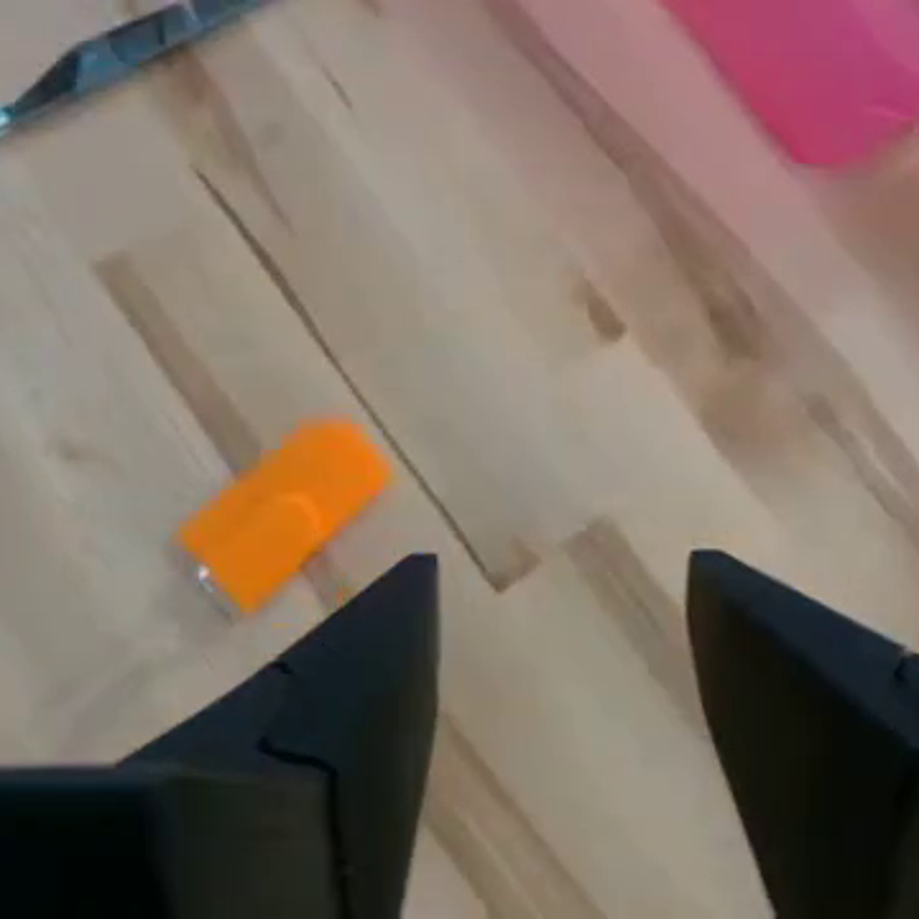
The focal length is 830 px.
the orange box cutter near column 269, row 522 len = 6.1 cm
